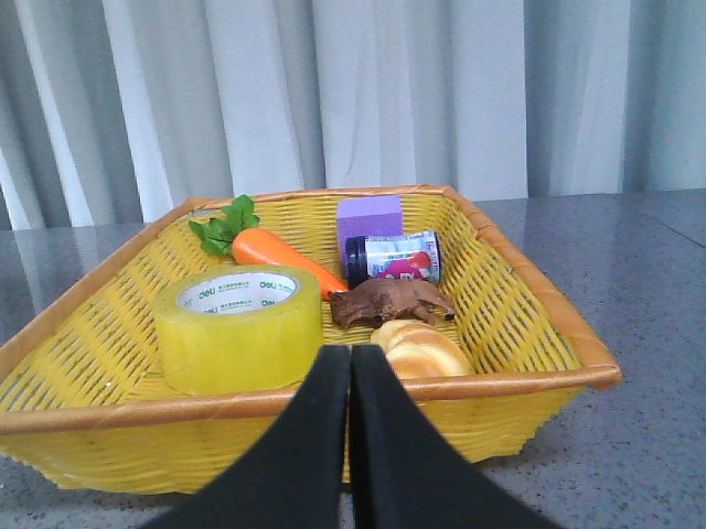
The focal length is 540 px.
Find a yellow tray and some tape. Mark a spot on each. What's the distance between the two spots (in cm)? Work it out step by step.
Yellow tray: pixel (530, 303), depth ~ 30.6 cm
Tape: pixel (237, 326), depth ~ 31.2 cm
Gap in the image plane ~ 16.6 cm
Depth gap = 31.2 - 30.6 = 0.6 cm
Total distance = sqrt(gap in the image plane**2 + depth gap**2) = sqrt(16.6**2 + 0.6**2) = 16.6 cm
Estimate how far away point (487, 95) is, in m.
0.692
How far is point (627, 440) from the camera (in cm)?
28.9
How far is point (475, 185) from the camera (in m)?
0.739
